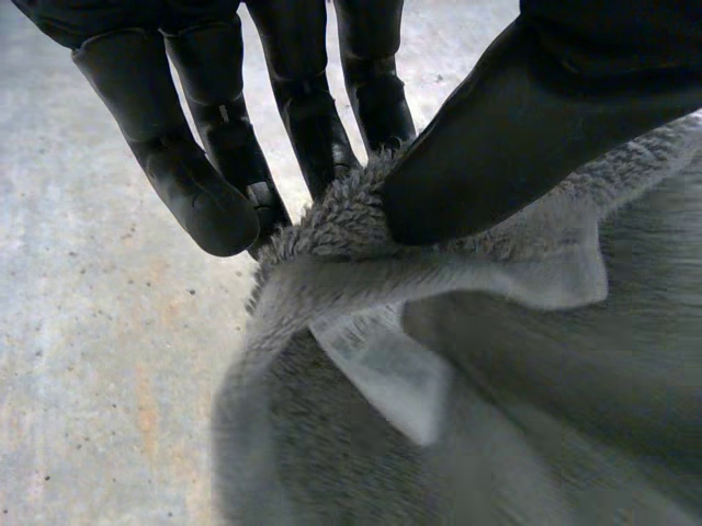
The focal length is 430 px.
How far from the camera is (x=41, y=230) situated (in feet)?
2.059

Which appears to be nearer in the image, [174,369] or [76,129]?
[174,369]

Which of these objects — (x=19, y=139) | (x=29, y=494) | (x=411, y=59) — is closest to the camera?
(x=29, y=494)

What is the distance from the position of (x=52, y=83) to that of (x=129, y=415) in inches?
26.39

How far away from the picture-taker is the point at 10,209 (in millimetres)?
645

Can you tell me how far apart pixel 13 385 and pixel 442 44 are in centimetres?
96.2

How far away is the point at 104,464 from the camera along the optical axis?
0.473 m

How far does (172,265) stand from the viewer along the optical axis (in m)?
0.606

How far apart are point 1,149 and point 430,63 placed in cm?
80.0

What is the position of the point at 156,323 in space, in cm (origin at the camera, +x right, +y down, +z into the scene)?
(-25.6, 7.5, 56.1)

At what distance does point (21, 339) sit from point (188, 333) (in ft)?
0.685

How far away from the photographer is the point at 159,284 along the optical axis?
0.590 meters

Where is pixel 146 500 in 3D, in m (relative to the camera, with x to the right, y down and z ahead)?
(-0.220, 0.251, 0.457)

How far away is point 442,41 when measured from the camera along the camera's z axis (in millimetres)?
934

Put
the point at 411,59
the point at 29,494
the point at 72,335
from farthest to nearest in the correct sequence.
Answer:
the point at 411,59, the point at 72,335, the point at 29,494

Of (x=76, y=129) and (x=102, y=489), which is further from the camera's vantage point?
(x=76, y=129)

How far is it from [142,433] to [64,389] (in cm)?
11.5

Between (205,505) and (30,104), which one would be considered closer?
(205,505)

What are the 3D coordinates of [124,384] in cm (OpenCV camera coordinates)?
(-27.6, 14.3, 51.9)

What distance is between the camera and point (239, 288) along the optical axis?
23.37 inches

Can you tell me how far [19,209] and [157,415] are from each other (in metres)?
0.406

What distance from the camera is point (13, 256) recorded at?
60.3 cm

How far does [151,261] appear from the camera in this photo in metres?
0.609
